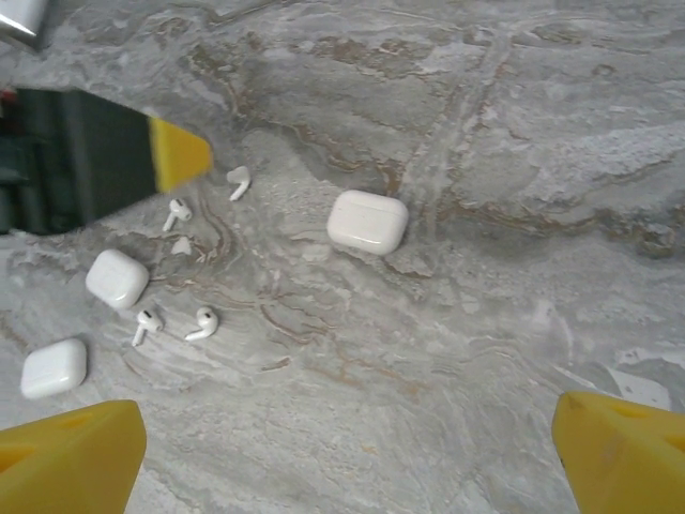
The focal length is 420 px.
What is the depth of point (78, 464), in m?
0.073
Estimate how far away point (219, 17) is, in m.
0.478
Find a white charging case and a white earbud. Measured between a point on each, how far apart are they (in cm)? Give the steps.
White charging case: pixel (367, 222), depth ≈ 31.0 cm
White earbud: pixel (208, 320), depth ≈ 33.4 cm
Gap across the image ≈ 14.8 cm
Depth gap = 33.4 - 31.0 = 2.4 cm
Total distance = √(gap across the image² + depth gap²) = √(14.8² + 2.4²) = 15.0 cm
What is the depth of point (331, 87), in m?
0.392
